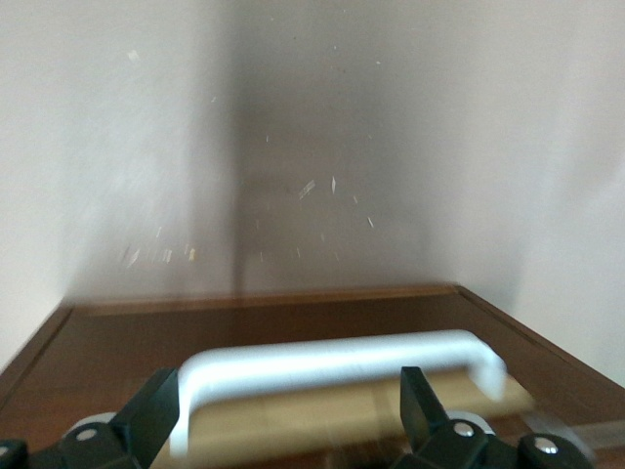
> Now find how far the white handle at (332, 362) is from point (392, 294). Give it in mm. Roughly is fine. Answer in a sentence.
Going straight from point (392, 294) to the white handle at (332, 362) covers 146 mm.
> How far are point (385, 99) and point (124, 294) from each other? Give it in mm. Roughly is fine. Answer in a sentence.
The distance from point (385, 99) to point (124, 294) is 254 mm.
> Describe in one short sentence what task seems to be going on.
The gripper seems to be reaching for or pulling a handle.
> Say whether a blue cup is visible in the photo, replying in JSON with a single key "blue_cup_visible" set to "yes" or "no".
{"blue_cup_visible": "no"}
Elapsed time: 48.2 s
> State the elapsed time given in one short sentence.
The elapsed time is 48.2 s.
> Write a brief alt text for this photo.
Gripper at a blurred pale handle over brown wood
